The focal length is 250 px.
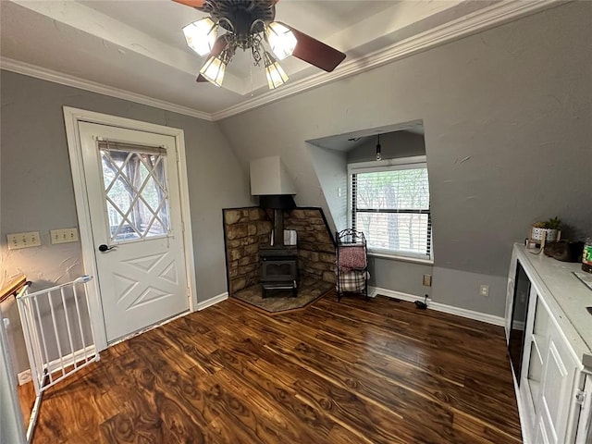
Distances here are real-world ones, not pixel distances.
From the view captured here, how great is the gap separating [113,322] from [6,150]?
1628 millimetres

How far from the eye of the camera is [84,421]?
1579mm

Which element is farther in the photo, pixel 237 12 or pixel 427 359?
pixel 427 359

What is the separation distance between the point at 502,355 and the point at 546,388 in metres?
1.20

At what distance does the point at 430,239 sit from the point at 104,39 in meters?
3.42

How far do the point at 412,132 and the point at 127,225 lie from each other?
3.19 metres

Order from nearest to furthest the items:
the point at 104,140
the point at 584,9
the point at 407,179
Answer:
the point at 584,9 < the point at 104,140 < the point at 407,179

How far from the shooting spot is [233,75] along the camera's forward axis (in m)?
2.21

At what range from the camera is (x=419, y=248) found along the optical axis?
3.08 metres

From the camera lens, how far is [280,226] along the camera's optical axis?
3.53 metres

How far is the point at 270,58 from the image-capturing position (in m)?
1.25

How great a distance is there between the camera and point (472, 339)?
2.31 m

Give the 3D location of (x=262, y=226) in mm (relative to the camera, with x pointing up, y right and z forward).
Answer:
(-64, -521, 3824)

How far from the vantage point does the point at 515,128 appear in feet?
5.48

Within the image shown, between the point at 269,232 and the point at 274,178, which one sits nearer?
the point at 274,178

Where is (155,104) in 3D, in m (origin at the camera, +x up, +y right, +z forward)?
(1.18, -1.42, 2.51)

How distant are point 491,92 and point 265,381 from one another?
254cm

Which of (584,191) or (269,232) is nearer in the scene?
(584,191)

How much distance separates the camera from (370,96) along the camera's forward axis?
6.40ft

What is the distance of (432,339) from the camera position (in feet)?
7.68

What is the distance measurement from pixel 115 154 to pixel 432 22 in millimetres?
2666

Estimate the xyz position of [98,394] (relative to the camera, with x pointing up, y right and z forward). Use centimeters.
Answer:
(-125, -143, 180)

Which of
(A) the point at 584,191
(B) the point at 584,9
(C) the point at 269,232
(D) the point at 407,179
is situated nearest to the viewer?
(B) the point at 584,9
